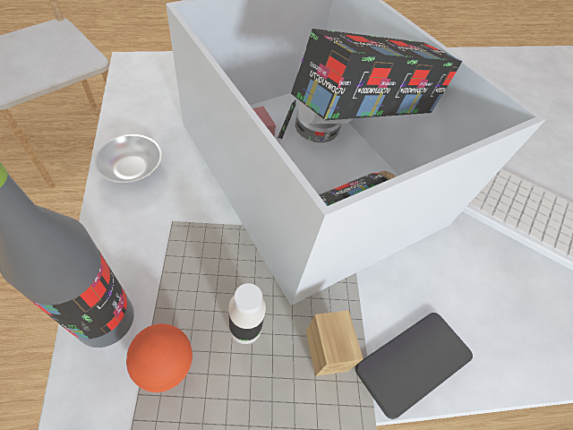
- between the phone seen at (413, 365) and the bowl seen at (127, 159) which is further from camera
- The bowl.
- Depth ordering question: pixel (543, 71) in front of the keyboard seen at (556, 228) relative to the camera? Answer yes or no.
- no
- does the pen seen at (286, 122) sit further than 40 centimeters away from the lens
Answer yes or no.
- yes
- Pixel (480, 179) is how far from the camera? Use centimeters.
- Approximately 49.5 centimeters.
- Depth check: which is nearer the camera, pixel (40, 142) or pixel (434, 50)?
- That's pixel (434, 50).
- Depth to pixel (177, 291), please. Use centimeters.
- Estimated at 49.2 centimeters.
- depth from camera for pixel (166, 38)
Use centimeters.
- The camera is 225.2 centimeters from pixel (166, 38).
